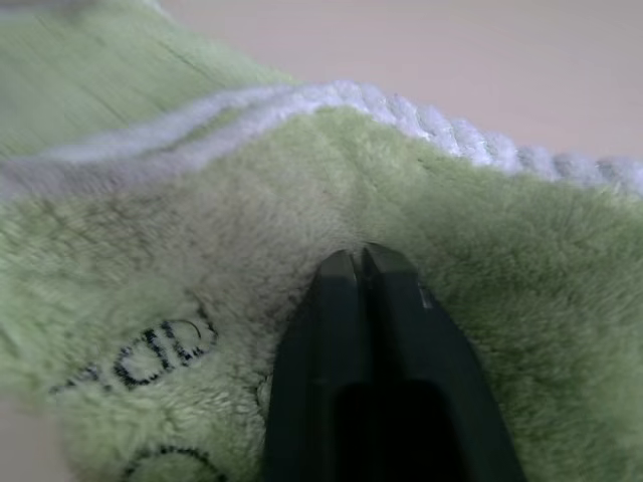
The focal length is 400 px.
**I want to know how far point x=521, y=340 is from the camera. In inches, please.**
3.0 in

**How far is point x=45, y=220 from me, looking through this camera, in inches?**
3.1 in

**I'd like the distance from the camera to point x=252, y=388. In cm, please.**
7.7 cm

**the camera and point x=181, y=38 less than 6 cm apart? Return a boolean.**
False

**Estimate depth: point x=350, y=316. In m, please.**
0.067 m

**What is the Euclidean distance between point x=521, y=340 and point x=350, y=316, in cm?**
3.6 cm

